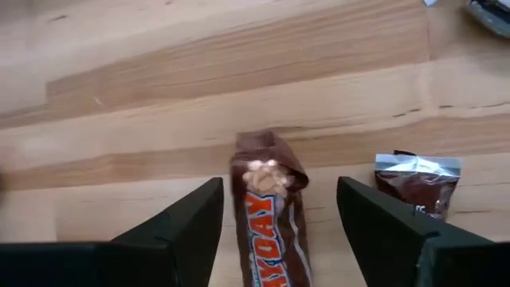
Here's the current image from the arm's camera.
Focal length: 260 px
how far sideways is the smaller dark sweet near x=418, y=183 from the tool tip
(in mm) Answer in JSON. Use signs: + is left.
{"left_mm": -58}
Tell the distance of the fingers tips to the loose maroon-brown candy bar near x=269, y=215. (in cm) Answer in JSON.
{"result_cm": 1.5}
